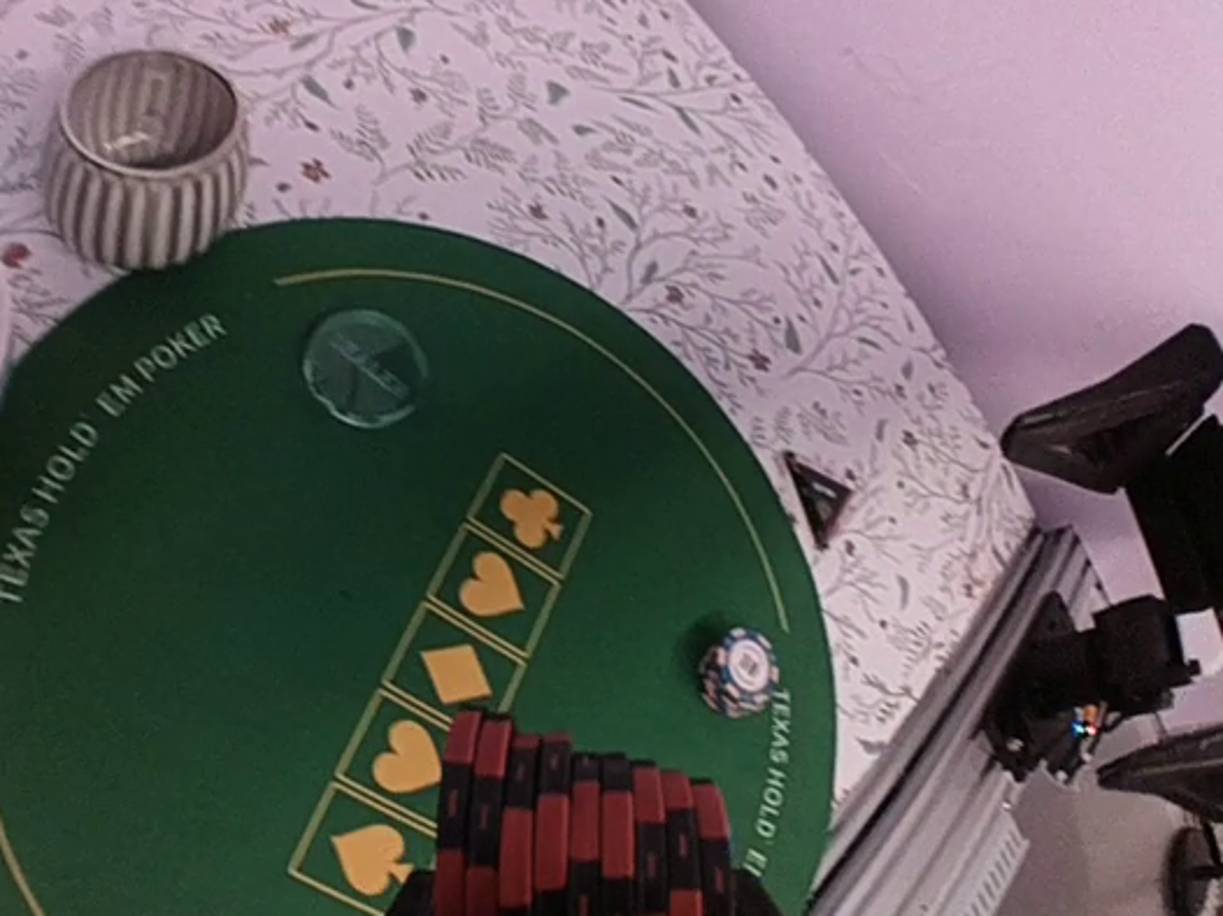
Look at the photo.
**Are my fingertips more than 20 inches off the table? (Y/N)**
N

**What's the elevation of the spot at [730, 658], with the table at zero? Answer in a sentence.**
Its height is 1.0 inches.

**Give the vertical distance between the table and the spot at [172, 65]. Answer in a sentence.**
It's 2.7 inches up.

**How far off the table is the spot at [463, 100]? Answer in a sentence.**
It's 0.0 inches up.

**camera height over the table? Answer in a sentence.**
It's 13.0 inches up.

